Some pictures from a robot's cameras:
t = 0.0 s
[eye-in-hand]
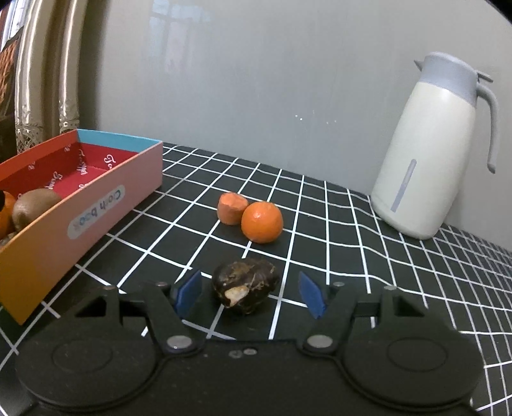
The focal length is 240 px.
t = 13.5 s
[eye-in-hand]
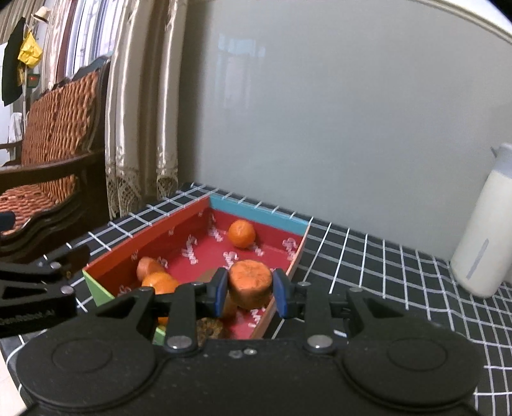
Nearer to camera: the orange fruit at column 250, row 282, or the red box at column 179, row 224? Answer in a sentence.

Comparing the orange fruit at column 250, row 282 and the red box at column 179, row 224, the smaller distance from the camera belongs to the orange fruit.

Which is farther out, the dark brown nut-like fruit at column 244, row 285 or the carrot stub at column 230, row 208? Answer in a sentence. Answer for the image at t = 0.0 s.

Ranking the dark brown nut-like fruit at column 244, row 285 and the carrot stub at column 230, row 208 by depth, the farther comes out as the carrot stub.

